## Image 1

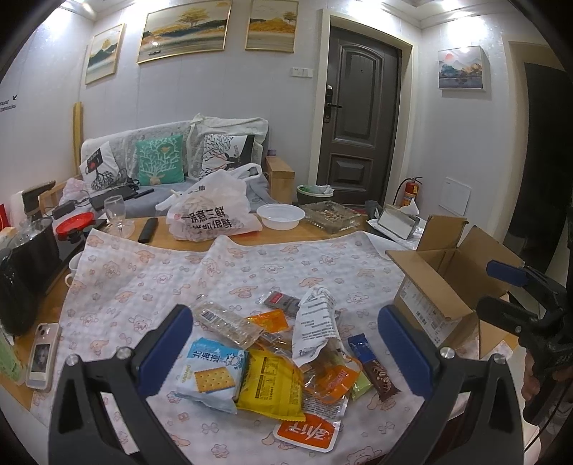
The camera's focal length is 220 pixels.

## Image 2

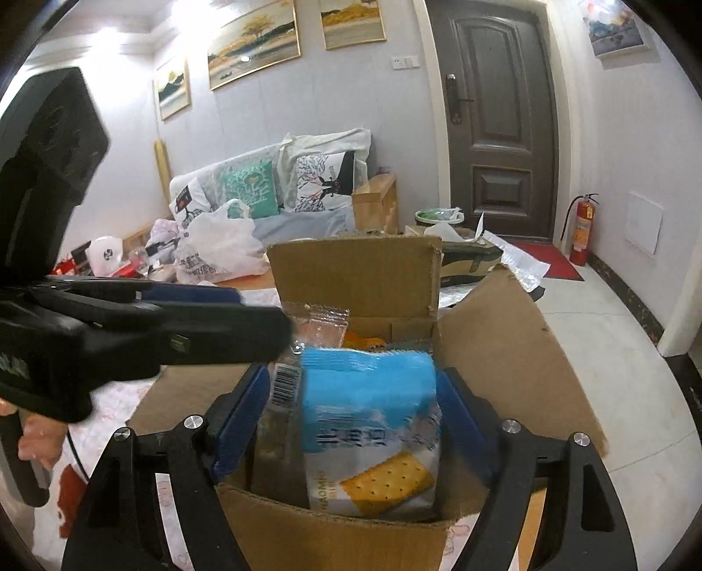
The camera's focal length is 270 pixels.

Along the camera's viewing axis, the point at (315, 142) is 151.4 centimetres out.
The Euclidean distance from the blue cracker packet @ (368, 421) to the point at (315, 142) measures 176.4 centimetres.
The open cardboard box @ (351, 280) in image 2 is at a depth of 20.8 centimetres.
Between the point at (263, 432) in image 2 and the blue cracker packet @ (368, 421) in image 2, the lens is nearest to the blue cracker packet @ (368, 421) in image 2.
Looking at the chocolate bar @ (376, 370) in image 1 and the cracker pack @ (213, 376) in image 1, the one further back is the chocolate bar.
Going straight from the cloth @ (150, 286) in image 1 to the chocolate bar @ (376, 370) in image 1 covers 41.9 centimetres.
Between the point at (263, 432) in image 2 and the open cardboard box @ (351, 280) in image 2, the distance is 12.8 centimetres.
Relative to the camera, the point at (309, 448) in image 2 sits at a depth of 11.7 centimetres.
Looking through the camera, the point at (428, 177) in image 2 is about 158.6 centimetres away.
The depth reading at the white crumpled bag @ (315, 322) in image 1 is 26.3 centimetres.
